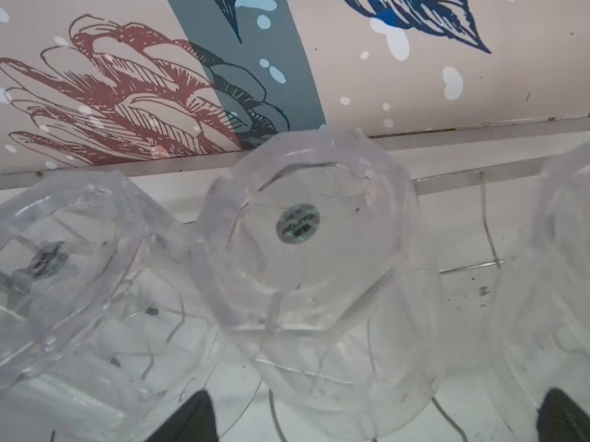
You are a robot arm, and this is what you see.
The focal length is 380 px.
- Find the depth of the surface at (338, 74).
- About 30.1 centimeters from the camera.
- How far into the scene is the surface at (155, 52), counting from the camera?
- It's 32.3 centimeters away.
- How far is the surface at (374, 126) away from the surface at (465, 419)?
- They're about 22.5 centimeters apart.
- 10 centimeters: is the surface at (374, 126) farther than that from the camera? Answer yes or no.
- yes
